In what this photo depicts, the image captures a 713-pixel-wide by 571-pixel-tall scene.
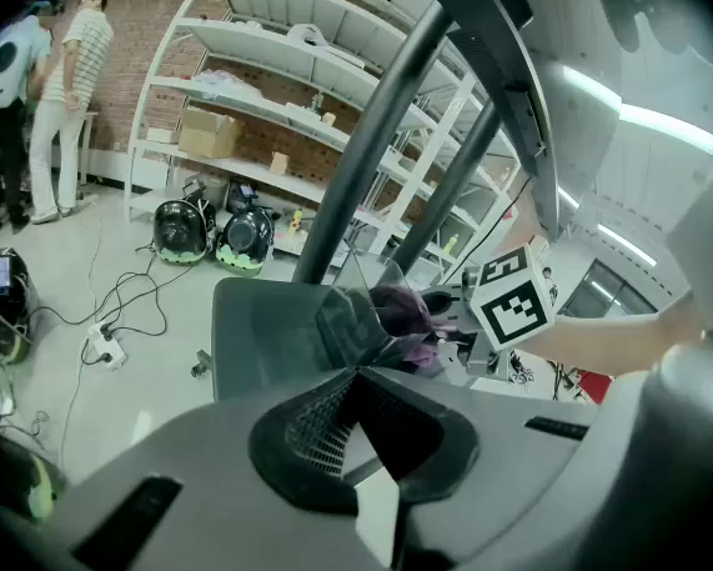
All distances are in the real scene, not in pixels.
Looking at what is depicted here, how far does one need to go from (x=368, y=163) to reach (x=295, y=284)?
19.0 centimetres

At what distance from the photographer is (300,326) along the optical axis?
0.689ft

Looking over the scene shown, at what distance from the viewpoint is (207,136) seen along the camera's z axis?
682 millimetres

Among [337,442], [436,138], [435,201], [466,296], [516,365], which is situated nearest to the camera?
[337,442]

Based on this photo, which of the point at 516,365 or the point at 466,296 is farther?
the point at 516,365

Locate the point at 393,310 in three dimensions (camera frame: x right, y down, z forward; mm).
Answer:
(40, 27, 199)

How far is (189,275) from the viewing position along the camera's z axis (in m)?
0.87

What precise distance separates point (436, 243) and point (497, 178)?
3.306 ft

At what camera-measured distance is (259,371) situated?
0.15m

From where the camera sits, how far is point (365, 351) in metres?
0.16

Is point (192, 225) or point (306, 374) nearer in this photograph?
point (306, 374)

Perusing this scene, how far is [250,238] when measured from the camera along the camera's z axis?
98.0cm

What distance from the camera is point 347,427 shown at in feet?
0.32

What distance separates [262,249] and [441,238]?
1.96 metres

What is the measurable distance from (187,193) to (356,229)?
1572 mm

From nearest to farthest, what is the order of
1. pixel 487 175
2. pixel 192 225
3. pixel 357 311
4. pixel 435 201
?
1. pixel 357 311
2. pixel 435 201
3. pixel 192 225
4. pixel 487 175

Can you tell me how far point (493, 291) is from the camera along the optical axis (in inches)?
5.76

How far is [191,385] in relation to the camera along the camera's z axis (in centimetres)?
51.0

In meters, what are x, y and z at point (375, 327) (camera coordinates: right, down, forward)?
(0.015, 0.034, 0.149)

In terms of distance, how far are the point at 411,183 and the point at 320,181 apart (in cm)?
91.5

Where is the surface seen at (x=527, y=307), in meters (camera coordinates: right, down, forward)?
(0.153, 0.022, 0.135)

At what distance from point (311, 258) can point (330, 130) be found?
44.17 inches
